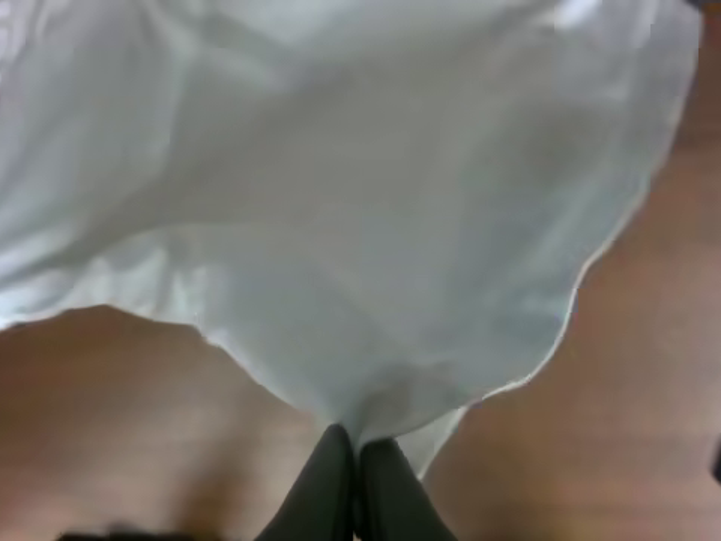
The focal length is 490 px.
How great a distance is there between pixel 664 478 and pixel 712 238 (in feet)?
0.571

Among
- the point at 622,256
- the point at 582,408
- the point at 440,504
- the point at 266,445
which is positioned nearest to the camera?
the point at 622,256

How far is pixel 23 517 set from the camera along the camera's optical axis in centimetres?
71.6

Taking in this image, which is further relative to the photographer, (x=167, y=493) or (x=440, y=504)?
(x=167, y=493)

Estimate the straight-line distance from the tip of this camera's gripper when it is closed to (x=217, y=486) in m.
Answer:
0.504

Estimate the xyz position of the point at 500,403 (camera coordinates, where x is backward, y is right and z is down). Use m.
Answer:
(-0.376, 0.108, 0.102)

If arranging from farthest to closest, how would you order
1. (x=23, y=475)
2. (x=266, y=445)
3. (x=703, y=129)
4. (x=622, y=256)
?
1. (x=23, y=475)
2. (x=266, y=445)
3. (x=622, y=256)
4. (x=703, y=129)

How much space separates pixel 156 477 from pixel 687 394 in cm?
54.0

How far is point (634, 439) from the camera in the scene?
34.4cm

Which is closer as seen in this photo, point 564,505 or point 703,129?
point 703,129

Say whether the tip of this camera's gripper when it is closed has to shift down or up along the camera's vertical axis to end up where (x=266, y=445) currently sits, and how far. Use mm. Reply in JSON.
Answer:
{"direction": "down", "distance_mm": 140}

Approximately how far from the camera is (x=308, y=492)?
66 mm

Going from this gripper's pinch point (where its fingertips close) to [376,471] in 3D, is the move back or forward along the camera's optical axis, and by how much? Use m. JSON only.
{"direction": "back", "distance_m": 0.023}

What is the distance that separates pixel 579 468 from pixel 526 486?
45 mm

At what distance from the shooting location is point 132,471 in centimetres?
58.0

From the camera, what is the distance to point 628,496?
35.7 centimetres

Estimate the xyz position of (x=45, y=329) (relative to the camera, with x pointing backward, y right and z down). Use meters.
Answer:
(-0.575, -0.376, 0.071)

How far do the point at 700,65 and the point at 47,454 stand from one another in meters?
0.803

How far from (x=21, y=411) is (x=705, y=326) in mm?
764

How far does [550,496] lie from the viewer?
0.381m

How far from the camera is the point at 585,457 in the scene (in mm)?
361

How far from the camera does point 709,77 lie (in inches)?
10.79

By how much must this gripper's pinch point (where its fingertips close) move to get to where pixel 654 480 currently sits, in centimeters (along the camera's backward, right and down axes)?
(-25.2, 21.1, 11.5)

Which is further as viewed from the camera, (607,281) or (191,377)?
(191,377)

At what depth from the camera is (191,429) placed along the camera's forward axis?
0.520m

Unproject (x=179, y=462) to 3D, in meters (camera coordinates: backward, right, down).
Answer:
(-0.543, -0.203, 0.214)

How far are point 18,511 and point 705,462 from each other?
869mm
